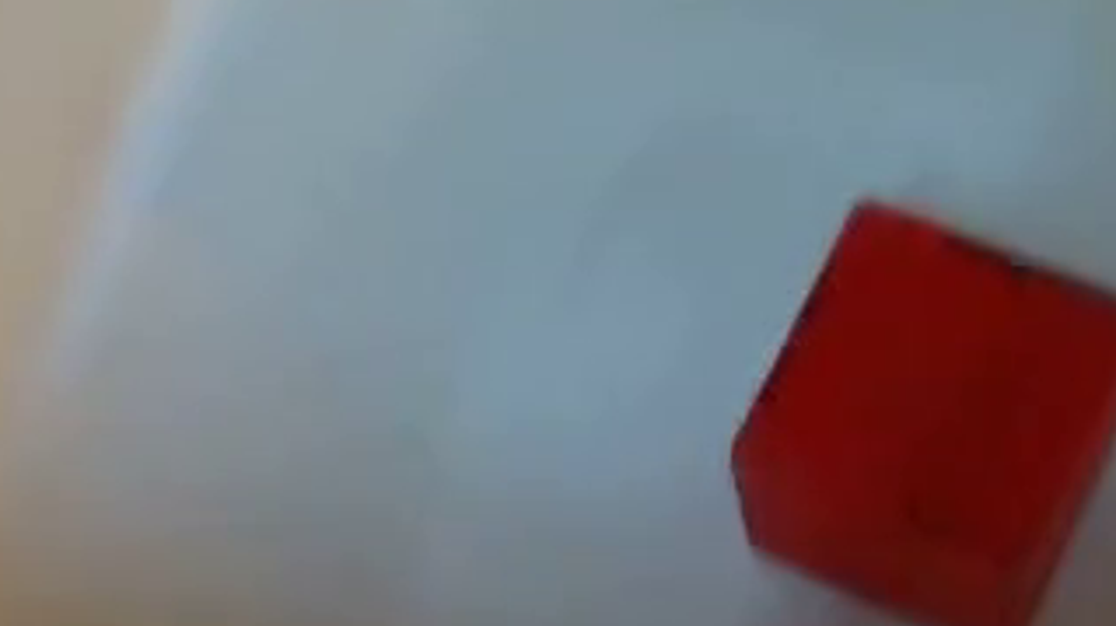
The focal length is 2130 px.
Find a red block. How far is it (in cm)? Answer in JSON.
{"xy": [935, 424], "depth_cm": 32.3}
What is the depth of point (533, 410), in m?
0.385
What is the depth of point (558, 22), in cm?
42.2
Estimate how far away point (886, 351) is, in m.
0.328
